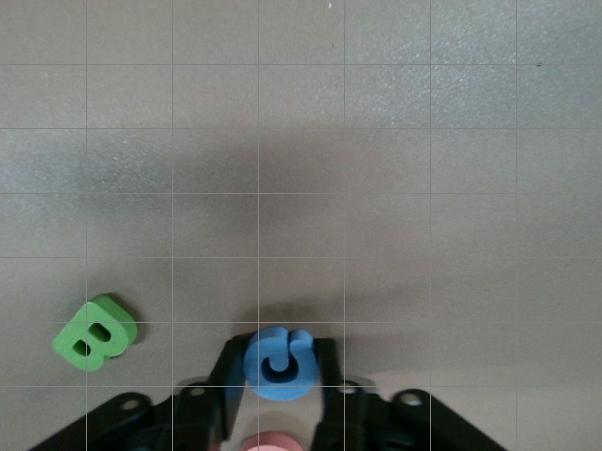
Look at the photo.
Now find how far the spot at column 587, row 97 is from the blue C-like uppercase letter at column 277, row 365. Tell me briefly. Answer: Around 15.1 centimetres, point to point.
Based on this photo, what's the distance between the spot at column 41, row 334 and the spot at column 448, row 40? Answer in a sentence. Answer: That's roughly 20.4 centimetres.
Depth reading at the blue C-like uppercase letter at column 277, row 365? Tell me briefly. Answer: Roughly 14.7 centimetres from the viewpoint.
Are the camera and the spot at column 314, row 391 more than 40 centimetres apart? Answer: Nope
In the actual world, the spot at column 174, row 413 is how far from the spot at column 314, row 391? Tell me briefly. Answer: 7.4 centimetres or so.
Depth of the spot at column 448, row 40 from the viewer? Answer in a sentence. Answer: The camera is 12.3 centimetres from the spot at column 448, row 40.
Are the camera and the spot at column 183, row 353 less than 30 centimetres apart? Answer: Yep
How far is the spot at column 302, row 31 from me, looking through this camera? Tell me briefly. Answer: Somewhere near 12.5 centimetres.
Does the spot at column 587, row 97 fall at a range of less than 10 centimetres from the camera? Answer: Nope
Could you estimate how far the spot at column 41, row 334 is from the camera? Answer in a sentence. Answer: The spot at column 41, row 334 sits about 16.1 centimetres away.
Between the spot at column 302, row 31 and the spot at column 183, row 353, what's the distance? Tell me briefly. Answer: Around 13.8 centimetres.
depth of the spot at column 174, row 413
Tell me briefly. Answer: 10.4 centimetres or so.
